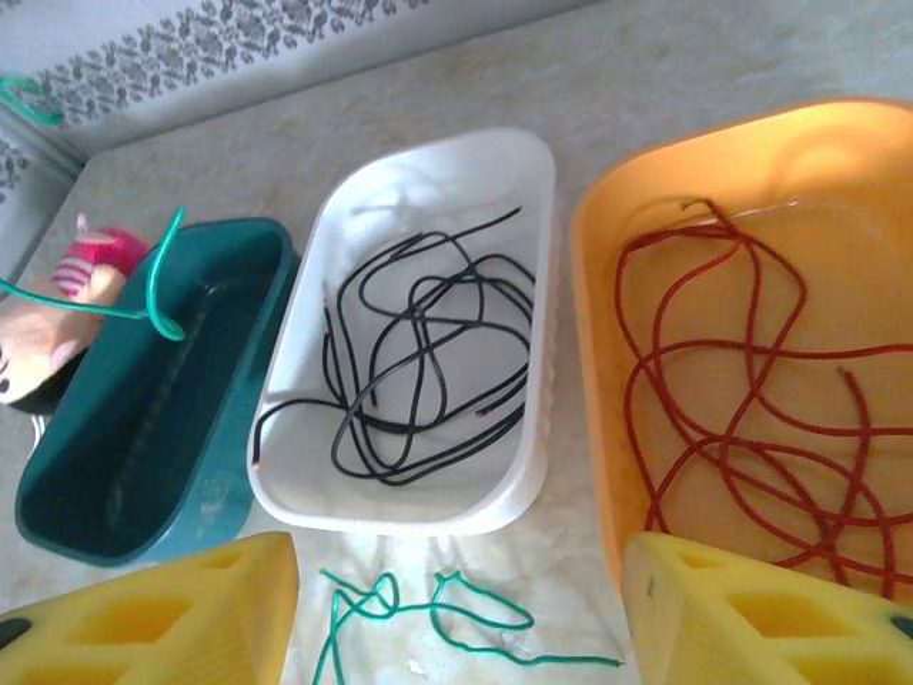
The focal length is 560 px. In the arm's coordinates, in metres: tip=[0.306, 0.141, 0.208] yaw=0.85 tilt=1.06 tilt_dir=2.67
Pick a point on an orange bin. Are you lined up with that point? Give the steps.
Orange bin: at (813, 179)
Spot straight below the gripper: (638, 639)
Error right in the image ≈ 0.127 m
Error up in the image ≈ 0.202 m
Image right, in the arm's axes = (cos(yaw), sin(yaw)) = (cos(0.85), sin(0.85)) = (0.660, 0.751)
Image up, in the arm's axes = (-sin(yaw), cos(yaw)) = (-0.751, 0.660)
Move = error right × image right + error up × image up = 0.127 × (0.660, 0.751) + 0.202 × (-0.751, 0.660) = (-0.068, 0.229) m
Target = tip + move = (0.306, 0.141) + (-0.068, 0.229) = (0.238, 0.370) m
Distance to move = √((-0.068)² + 0.229²) = 0.239 m
Lined up (within 0.02 m)? 0.239 ≥ 0.02, so no
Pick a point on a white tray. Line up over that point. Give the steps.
White tray: at (451, 184)
Spot straight below the gripper: (638, 639)
Error right in the image ≈ -0.072 m
Error up in the image ≈ 0.279 m
Image right, in the arm's axes = (cos(yaw), sin(yaw)) = (cos(0.85), sin(0.85)) = (0.660, 0.751)
Image up, in the arm's axes = (-sin(yaw), cos(yaw)) = (-0.751, 0.660)
Move = error right × image right + error up × image up = -0.072 × (0.660, 0.751) + 0.279 × (-0.751, 0.660) = (-0.257, 0.130) m
Target = tip + move = (0.306, 0.141) + (-0.257, 0.130) = (0.049, 0.271) m
Distance to move = √((-0.257)² + 0.130²) = 0.288 m
Lined up before moving (within 0.02 m)? 0.288 ≥ 0.02, so no
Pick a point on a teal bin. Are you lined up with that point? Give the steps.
Teal bin: at (134, 477)
Spot straight below the gripper: (638, 639)
Error right in the image ≈ -0.349 m
Error up in the image ≈ 0.121 m
Image right, in the arm's axes = (cos(yaw), sin(yaw)) = (cos(0.85), sin(0.85)) = (0.660, 0.751)
Image up, in the arm's axes = (-sin(yaw), cos(yaw)) = (-0.751, 0.660)
Move = error right × image right + error up × image up = -0.349 × (0.660, 0.751) + 0.121 × (-0.751, 0.660) = (-0.321, -0.182) m
Target = tip + move = (0.306, 0.141) + (-0.321, -0.182) = (-0.015, -0.041) m
Distance to move = √((-0.321)² + (-0.182)²) = 0.369 m
Lined up (within 0.02 m)? 0.369 ≥ 0.02, so no
